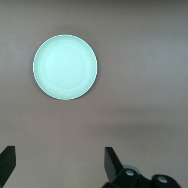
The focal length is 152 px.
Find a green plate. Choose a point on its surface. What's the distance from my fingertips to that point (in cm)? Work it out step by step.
Where the fingertips would meet: at (61, 149), depth: about 16.4 cm
Green plate: at (65, 66), depth: about 55.2 cm
Ahead = object depth - fingertip depth = 55.2 - 16.4 = 38.8 cm
Right of the fingertips: about -1.1 cm
Down from the fingertips: about -16.1 cm
Total distance = sqrt(ahead^2 + right^2 + down^2) = sqrt(38.8^2 + (-1.1)^2 + (-16.1)^2) = 42.0 cm
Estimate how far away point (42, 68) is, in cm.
54.9
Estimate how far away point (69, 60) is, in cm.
54.9
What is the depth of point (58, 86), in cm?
56.0
